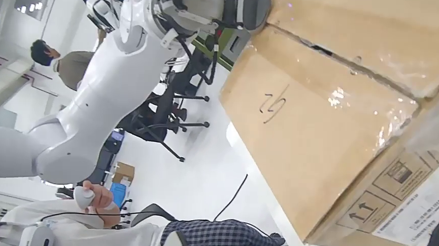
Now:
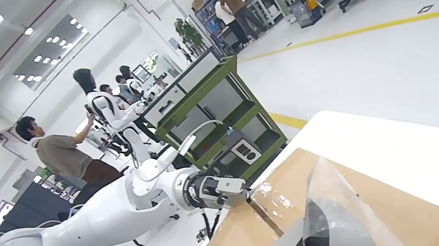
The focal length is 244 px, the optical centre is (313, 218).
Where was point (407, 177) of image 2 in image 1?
out of view
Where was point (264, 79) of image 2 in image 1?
out of view
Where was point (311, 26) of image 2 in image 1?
out of view
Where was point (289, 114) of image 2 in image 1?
out of view
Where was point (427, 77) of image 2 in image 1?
out of view
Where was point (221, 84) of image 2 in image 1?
out of view
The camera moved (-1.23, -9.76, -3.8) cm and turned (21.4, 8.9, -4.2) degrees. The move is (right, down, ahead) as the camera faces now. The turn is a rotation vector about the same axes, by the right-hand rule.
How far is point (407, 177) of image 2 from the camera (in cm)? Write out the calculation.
In image 1: out of view, so can't triangulate
Depth by eye ~ 45.0 cm
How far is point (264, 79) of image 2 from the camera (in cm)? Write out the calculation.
In image 1: out of view, so can't triangulate
Depth by eye ~ 350.2 cm
